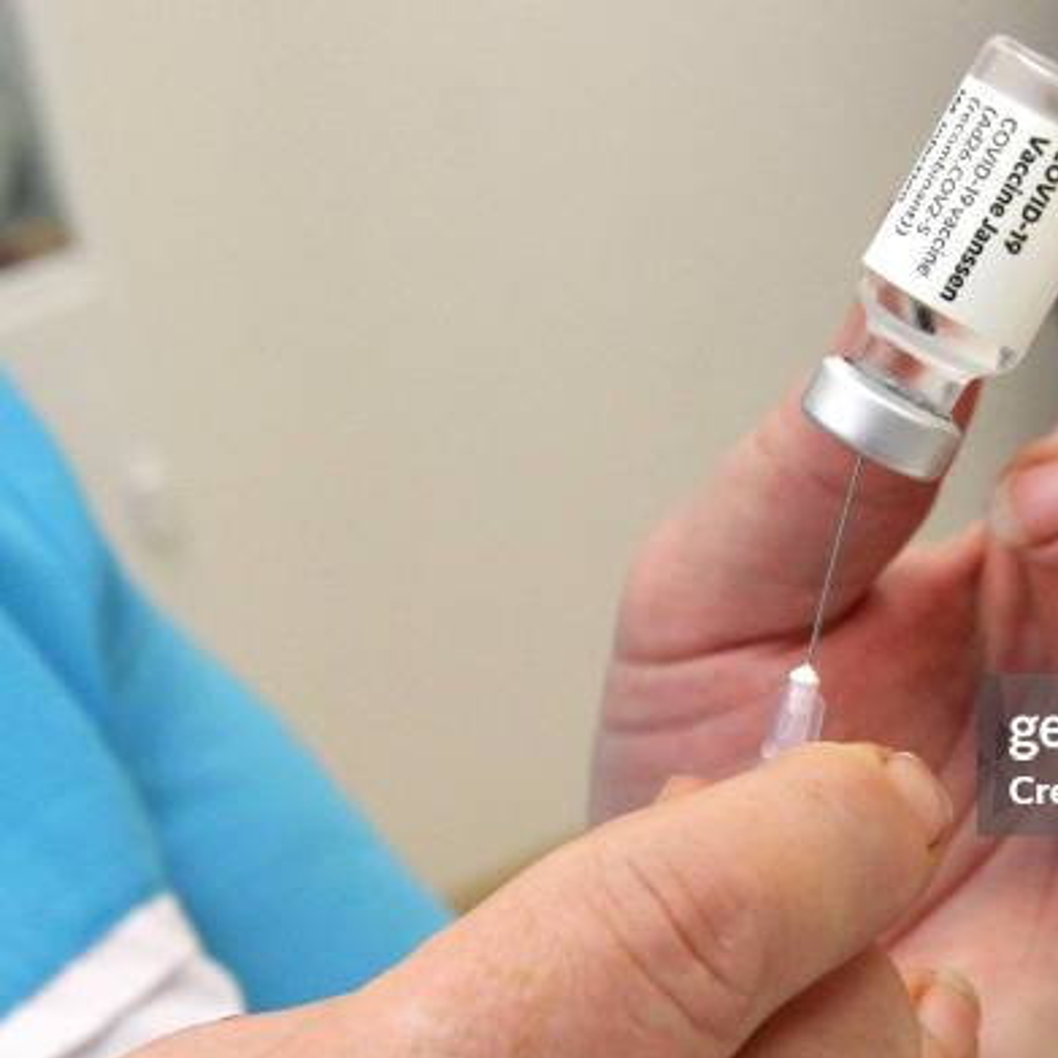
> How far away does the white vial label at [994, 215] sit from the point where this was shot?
8.7 inches.
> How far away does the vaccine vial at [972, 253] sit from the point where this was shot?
8.7 inches.
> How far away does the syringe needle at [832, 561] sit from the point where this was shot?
10.6 inches.
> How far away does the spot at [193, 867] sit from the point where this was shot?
11.9 inches.
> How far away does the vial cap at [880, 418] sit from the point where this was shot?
9.1 inches.
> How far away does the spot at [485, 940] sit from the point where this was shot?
7.7 inches.
